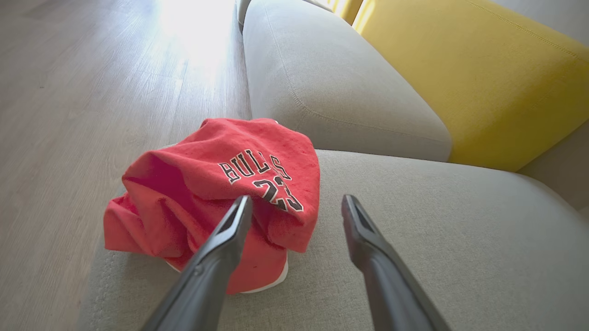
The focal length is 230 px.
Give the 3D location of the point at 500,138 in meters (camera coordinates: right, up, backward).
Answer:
(0.602, 0.079, -0.654)

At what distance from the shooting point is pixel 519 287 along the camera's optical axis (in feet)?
1.03

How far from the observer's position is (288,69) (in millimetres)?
641

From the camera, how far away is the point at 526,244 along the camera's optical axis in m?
0.39

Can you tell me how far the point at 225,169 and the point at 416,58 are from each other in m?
1.02

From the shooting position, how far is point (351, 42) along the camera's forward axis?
1.03 metres

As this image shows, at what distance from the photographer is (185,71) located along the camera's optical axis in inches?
44.63

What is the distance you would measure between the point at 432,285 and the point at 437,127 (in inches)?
23.26

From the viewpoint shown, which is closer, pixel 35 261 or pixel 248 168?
pixel 248 168

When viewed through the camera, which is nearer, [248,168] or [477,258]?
[248,168]

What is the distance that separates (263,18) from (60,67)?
84.1 cm

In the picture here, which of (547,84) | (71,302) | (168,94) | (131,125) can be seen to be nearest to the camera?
(71,302)

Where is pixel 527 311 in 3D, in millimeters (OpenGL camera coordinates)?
(307, -192, -287)

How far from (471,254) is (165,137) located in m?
0.88

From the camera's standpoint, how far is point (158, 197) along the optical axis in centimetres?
17.9

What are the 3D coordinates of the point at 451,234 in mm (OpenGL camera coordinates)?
(241, -105, -347)

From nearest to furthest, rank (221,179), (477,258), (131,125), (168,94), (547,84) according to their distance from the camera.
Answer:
(221,179)
(477,258)
(547,84)
(131,125)
(168,94)

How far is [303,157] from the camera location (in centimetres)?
23.6

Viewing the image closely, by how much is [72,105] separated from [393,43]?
51.13 inches

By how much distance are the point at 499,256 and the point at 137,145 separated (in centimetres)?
93.5

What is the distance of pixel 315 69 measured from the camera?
67.2cm

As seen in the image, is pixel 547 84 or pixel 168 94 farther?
pixel 168 94

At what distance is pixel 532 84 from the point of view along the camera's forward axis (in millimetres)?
580
